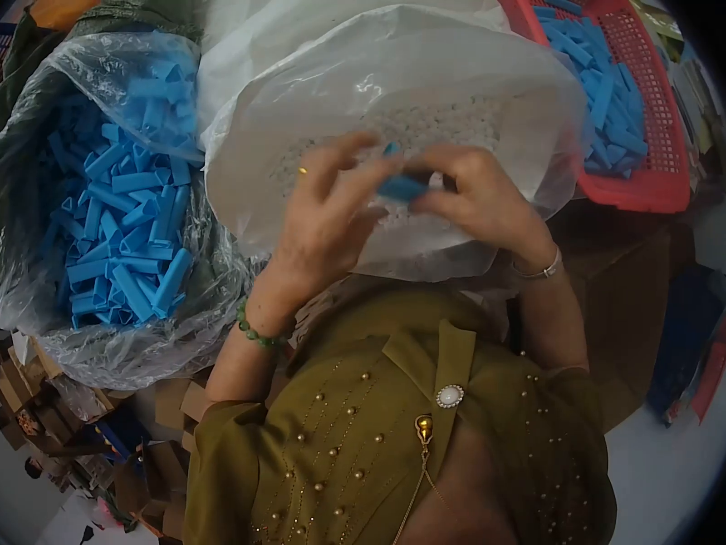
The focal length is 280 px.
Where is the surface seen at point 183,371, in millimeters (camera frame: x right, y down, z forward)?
(-314, 176, 398)

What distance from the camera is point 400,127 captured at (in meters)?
0.290

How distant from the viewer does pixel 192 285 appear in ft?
1.117

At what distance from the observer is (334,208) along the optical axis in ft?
0.584

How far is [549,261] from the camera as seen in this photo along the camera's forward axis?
0.193m

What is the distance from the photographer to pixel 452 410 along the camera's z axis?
0.552ft

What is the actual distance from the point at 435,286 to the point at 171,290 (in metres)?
0.350

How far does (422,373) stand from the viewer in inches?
8.06

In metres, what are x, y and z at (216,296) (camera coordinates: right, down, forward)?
(-0.207, 0.034, 0.357)

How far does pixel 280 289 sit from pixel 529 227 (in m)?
0.204

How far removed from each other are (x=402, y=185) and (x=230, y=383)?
10.32 inches

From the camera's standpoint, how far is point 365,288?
0.388 metres

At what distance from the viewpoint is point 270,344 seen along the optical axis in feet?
0.806

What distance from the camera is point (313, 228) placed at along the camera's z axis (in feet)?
0.596

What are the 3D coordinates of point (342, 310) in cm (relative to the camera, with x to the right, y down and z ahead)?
(-2.6, 4.9, 35.6)
